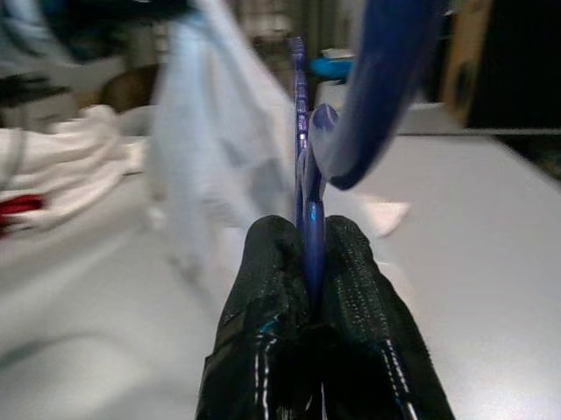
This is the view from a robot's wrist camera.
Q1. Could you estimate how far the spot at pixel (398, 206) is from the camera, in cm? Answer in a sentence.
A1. Along the camera's viewing axis, the spot at pixel (398, 206) is 46.3 cm out.

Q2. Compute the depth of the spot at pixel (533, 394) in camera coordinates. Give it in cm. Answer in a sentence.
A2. Looking through the camera, the spot at pixel (533, 394) is about 24.1 cm away.

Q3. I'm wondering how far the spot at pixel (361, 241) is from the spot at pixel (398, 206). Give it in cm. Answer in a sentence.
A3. The estimated distance from the spot at pixel (361, 241) to the spot at pixel (398, 206) is 40.8 cm.

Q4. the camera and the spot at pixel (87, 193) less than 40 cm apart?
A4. No.

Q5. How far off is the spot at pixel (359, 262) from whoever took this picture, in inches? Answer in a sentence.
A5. In this image, the depth of the spot at pixel (359, 262) is roughly 2.8 in.

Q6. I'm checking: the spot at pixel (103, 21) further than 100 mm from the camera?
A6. Yes.

